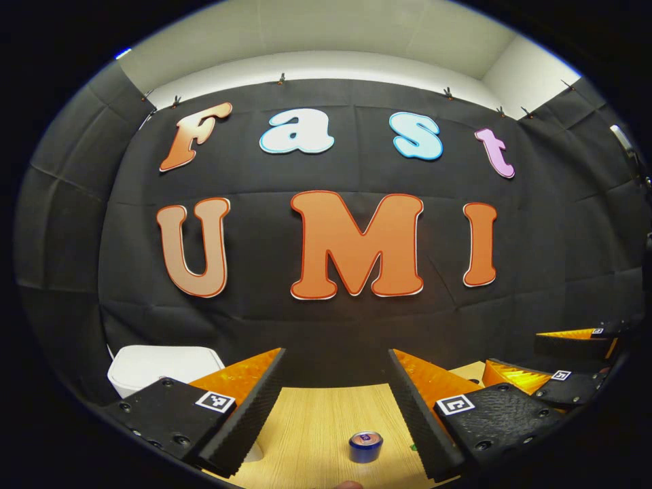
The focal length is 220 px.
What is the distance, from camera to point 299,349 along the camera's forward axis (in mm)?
593

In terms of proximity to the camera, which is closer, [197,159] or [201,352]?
[201,352]

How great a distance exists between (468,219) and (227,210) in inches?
29.42

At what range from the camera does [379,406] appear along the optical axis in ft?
1.586

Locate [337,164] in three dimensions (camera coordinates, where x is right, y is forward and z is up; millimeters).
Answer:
(35, 634, 284)

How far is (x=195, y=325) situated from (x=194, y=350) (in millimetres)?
263

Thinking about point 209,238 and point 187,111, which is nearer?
point 209,238

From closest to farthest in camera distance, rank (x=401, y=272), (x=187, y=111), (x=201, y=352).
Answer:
(x=201, y=352) < (x=401, y=272) < (x=187, y=111)

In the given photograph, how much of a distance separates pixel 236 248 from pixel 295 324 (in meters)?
0.310

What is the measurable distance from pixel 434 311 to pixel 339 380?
0.413 metres

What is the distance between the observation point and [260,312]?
0.598 meters

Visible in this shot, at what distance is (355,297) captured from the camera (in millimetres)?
593

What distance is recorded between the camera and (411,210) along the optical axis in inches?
23.52

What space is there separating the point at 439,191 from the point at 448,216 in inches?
3.89

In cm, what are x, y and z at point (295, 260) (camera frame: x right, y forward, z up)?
(-8.7, 60.4, -5.1)

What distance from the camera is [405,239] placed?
0.592 meters

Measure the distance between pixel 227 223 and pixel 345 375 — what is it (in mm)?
671

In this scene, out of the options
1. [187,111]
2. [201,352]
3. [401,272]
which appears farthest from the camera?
[187,111]

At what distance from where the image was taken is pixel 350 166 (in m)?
0.632

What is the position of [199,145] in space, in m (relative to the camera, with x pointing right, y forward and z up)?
(-0.497, 0.661, 0.440)

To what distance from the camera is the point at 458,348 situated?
1.885 ft

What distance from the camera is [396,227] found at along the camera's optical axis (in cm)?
59.5
